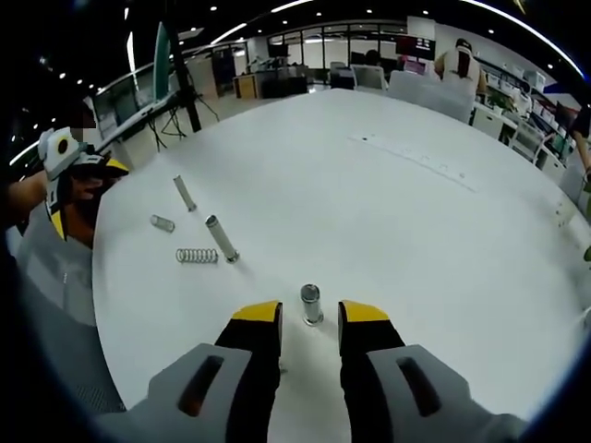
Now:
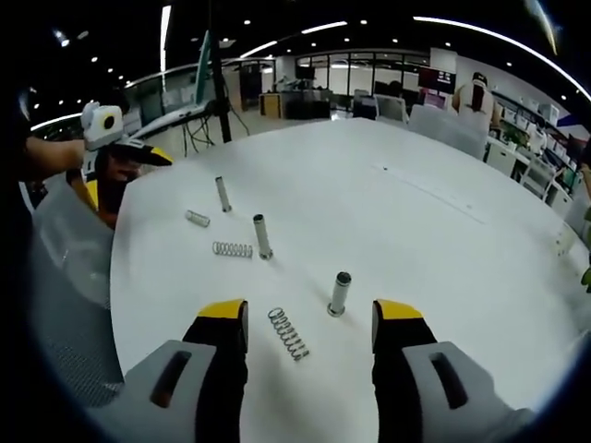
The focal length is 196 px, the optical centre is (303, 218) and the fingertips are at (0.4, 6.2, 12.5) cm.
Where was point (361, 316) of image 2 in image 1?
[333, 319]
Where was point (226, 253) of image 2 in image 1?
[191, 260]
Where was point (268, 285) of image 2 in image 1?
[235, 293]
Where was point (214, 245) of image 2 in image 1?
[178, 253]
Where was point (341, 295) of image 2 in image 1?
[313, 308]
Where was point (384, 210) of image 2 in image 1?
[366, 188]
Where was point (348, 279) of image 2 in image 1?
[316, 292]
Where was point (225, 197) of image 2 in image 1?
[188, 195]
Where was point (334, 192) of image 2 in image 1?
[308, 172]
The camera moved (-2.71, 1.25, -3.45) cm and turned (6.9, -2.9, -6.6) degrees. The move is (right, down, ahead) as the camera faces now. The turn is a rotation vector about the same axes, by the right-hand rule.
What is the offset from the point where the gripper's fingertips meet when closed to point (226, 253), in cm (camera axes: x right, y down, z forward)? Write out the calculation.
Match in image 1: (191, 260)
Lens distortion: too large to triangulate
Estimated depth ≈ 22.9 cm
Right of the camera ≈ -9.6 cm
Down from the camera ≈ 4.4 cm
From the fingertips = (right, down, depth) - fingertips = (-9.6, 4.4, 22.9) - (0.4, 6.2, 12.5) = (-10.0, -1.8, 10.4) cm
Between the fingers? no
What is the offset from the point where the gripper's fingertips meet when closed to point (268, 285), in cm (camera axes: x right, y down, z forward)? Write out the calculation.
Match in image 1: (235, 293)
Lens distortion: too large to triangulate
Estimated depth ≈ 19.6 cm
Right of the camera ≈ -3.7 cm
Down from the camera ≈ 7.1 cm
From the fingertips = (right, down, depth) - fingertips = (-3.7, 7.1, 19.6) - (0.4, 6.2, 12.5) = (-4.1, 0.9, 7.1) cm
Between the fingers? no
